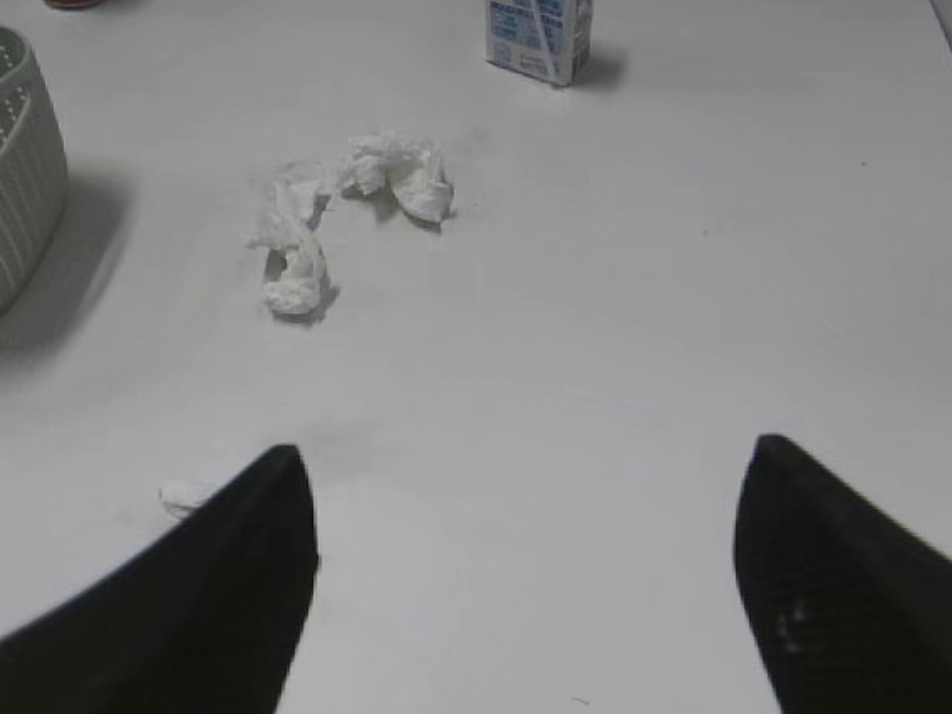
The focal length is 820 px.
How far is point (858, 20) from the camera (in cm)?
60.5
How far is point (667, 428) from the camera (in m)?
0.39
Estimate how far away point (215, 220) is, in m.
0.47
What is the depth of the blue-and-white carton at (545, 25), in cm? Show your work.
Real span ≈ 6.7 cm
Endpoints: (488, 25), (590, 25)
Span in pixels = 590 - 488 = 102 px
Depth = focal length · real span / span in pixels = 820 · 6.7 / 102 = 53.9 cm
